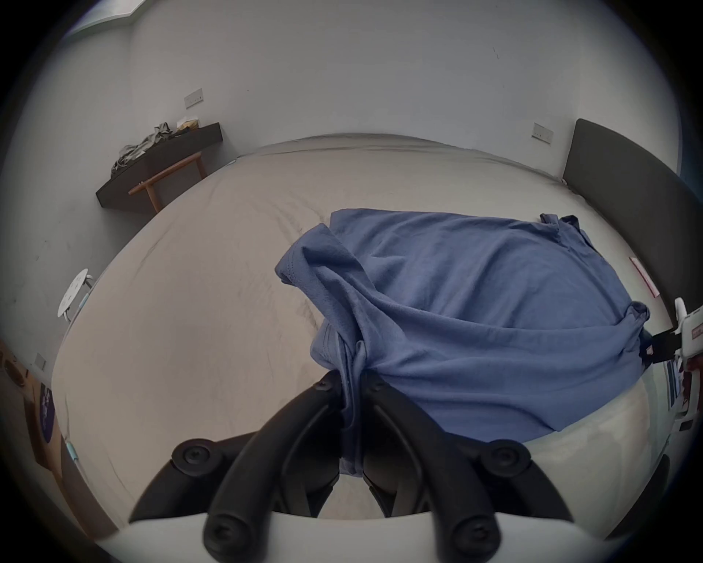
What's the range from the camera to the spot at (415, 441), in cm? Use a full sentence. From the viewpoint of this photo, the spot at (415, 441) is 5.3 cm away.
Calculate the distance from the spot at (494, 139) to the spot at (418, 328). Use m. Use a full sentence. The distance from the spot at (494, 139) to the spot at (418, 328) is 1.314 m.
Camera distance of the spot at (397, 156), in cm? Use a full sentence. The estimated depth of the spot at (397, 156) from the camera is 64.7 cm.
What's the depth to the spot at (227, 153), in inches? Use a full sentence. In this image, the depth of the spot at (227, 153) is roughly 41.7 in.
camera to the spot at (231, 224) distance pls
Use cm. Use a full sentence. The range from the camera to the spot at (231, 224) is 35.7 cm.
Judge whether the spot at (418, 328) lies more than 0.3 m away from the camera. No.
